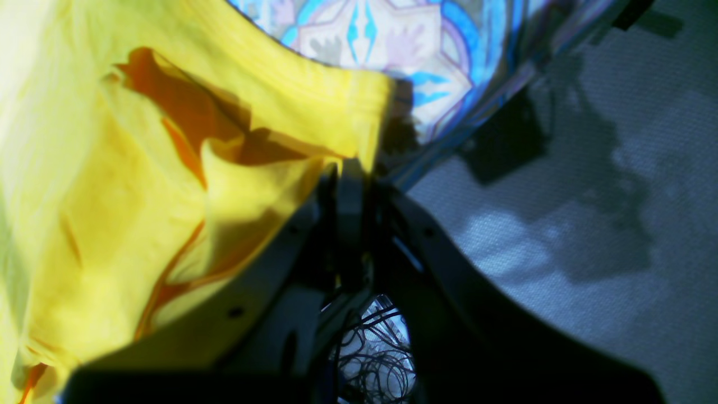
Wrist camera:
Input: Could you estimate how far the surface at x=682, y=127 is from the camera? I need it in centimeters.
Output: Around 56.5 centimetres.
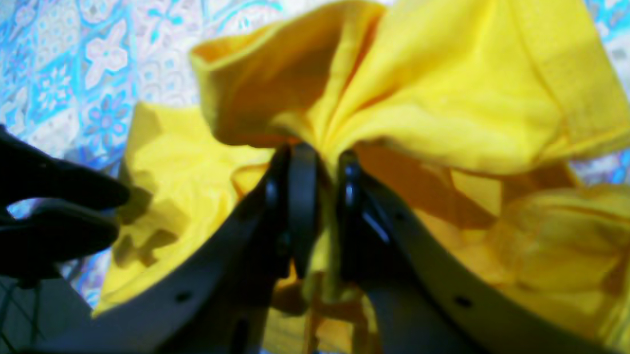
Input: Could you estimate how far the surface at x=261, y=206 is from the camera? I need it in centimeters.
Output: Around 8.9 centimetres.
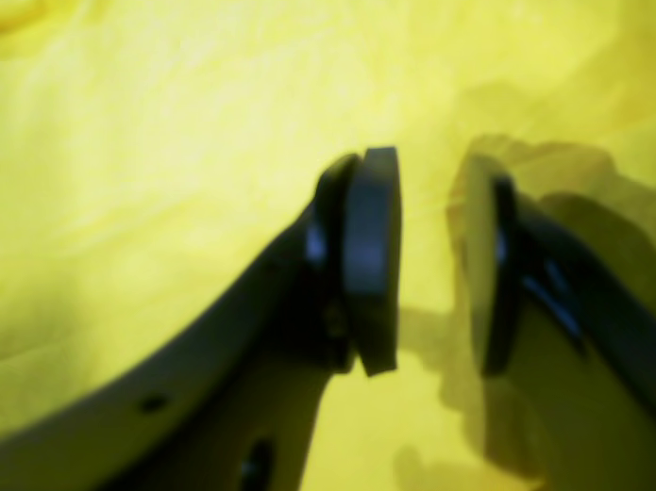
Input: Could you estimate how far the fabric @ x=148, y=116 is from the camera? I need it in centimeters.
Output: Around 22.6 centimetres.
